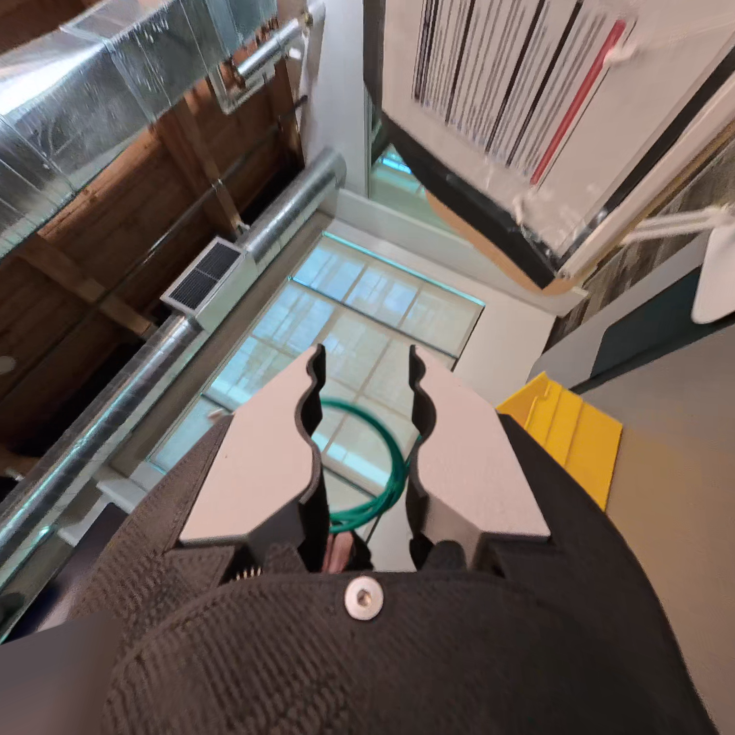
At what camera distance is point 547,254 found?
0.348 m

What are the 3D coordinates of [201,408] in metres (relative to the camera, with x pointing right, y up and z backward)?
(-1.574, -0.396, -3.100)

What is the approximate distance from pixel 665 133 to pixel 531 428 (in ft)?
0.829

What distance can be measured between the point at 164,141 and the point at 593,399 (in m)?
3.144

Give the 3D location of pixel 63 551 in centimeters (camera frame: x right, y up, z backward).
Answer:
(-240.1, -145.4, -255.7)

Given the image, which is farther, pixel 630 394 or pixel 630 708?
pixel 630 394

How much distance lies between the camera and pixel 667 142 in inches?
8.71

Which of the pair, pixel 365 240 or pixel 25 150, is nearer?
pixel 25 150

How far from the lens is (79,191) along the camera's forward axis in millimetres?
1523

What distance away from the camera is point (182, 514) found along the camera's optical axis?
0.066 m

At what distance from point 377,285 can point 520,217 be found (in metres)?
3.366

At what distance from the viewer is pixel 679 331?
0.347 meters

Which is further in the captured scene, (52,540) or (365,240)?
(365,240)

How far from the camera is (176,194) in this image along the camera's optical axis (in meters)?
2.718

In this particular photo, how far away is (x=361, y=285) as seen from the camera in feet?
11.851

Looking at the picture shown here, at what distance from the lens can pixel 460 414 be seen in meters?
0.092

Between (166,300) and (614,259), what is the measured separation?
3.640 m

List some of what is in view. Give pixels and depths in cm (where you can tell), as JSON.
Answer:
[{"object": "yellow bin", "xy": [569, 429], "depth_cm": 34.4}, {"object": "cable", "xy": [396, 456]}]
